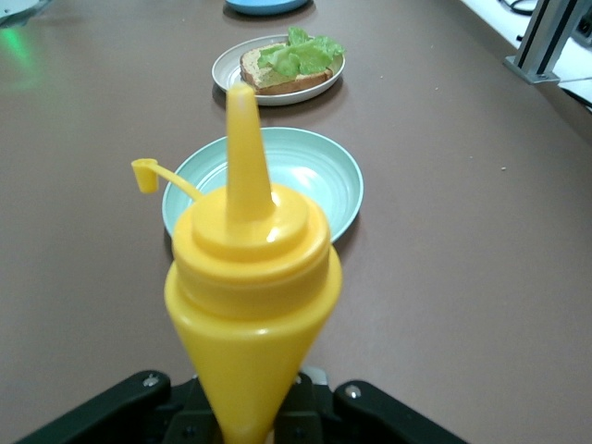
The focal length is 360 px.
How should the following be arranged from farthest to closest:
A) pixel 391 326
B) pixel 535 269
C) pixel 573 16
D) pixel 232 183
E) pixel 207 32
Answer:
pixel 207 32
pixel 573 16
pixel 535 269
pixel 391 326
pixel 232 183

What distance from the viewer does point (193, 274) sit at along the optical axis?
0.252ft

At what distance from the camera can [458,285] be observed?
29.9 centimetres

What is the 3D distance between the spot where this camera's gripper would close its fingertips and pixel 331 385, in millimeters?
111

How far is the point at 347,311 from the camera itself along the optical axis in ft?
0.953

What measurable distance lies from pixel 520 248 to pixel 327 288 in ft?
0.994

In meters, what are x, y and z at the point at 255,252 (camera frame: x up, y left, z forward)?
(-0.006, 0.009, 0.075)

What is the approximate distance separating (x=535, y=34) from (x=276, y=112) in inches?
14.57

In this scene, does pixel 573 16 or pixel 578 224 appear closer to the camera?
pixel 578 224

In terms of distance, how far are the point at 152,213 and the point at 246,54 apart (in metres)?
0.327

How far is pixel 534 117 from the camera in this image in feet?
1.463

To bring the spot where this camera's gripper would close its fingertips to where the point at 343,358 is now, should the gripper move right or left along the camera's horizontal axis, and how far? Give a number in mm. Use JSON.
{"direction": "right", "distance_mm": 45}

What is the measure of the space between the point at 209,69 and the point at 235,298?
1.942ft

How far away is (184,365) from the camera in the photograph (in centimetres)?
26.9

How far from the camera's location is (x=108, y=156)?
449 mm

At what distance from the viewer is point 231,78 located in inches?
21.40

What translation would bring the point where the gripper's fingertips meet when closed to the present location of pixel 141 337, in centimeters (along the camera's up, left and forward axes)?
(-3.2, 11.5, 12.3)

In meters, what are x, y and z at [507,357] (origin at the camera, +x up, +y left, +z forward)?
(-0.097, -0.152, 0.257)

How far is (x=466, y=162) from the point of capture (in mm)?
399

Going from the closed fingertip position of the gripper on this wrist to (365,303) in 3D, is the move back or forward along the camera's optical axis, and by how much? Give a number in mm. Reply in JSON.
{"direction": "forward", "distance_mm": 130}

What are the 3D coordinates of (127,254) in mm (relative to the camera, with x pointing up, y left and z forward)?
(-30, 165, 343)

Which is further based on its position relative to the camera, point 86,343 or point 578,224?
point 578,224

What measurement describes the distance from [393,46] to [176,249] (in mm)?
631

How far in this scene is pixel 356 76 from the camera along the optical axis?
0.541 meters

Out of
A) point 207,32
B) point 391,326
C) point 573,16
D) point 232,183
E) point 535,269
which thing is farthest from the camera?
point 207,32

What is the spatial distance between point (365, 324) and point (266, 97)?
0.320 meters

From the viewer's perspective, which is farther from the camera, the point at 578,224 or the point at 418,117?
the point at 418,117
